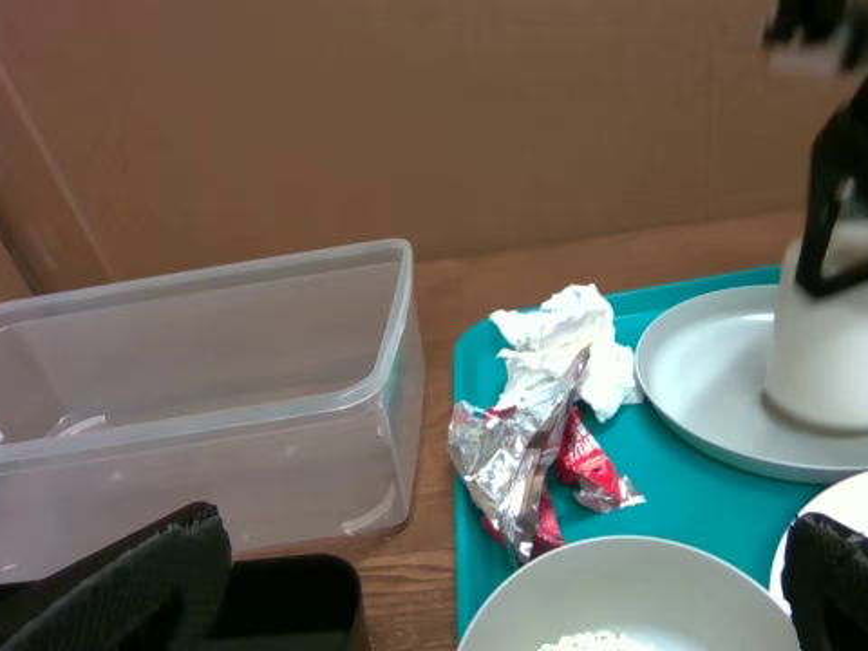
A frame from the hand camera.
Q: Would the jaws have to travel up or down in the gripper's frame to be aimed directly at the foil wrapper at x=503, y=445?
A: Down.
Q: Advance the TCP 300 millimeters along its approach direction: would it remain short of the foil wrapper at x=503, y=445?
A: No.
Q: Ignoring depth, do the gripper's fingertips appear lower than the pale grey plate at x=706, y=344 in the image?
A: Yes.
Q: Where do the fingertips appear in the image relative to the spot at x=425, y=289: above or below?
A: Below.
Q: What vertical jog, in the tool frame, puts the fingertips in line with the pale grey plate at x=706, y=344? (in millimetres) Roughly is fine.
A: Down by 116 millimeters.
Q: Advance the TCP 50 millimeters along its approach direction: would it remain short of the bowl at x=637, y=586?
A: Yes.
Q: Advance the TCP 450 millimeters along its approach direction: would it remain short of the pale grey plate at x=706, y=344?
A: No.
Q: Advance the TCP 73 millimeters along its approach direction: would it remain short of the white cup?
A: Yes.
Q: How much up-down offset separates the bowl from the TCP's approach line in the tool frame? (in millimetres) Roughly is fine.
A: Down by 119 millimeters.
